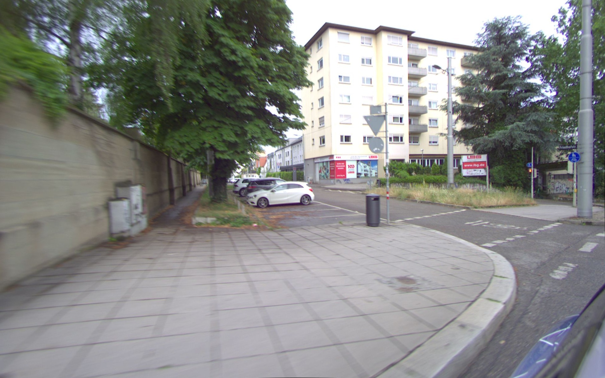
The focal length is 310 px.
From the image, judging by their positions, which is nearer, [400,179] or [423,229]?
[423,229]

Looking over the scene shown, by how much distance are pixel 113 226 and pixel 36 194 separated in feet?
11.1

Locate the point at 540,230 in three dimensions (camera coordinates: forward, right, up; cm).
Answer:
(978, 756, -137)

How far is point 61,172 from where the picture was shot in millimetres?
5607

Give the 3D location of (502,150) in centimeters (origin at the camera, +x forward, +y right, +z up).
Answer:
(3319, 2166, 355)

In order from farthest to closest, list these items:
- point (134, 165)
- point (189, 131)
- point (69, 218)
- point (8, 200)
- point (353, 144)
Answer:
point (353, 144)
point (189, 131)
point (134, 165)
point (69, 218)
point (8, 200)

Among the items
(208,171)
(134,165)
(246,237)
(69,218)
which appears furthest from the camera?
(208,171)

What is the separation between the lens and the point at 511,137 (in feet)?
101

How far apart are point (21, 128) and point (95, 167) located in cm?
301

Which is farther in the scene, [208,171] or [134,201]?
[208,171]

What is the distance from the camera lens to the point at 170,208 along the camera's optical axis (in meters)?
17.3

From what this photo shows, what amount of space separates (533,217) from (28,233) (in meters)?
16.1

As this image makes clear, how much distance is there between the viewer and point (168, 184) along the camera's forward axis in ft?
63.1

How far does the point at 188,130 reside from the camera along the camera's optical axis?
40.6ft

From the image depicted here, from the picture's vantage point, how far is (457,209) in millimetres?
15523

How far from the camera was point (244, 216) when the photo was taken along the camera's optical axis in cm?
1199

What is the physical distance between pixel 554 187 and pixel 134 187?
52.5m

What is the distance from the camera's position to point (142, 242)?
7.65 m

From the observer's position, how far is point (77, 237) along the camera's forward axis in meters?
6.10

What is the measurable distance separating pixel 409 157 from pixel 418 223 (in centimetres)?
3732

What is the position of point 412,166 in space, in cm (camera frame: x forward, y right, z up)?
(3884, 1415, 222)

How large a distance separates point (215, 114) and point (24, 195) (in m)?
8.68
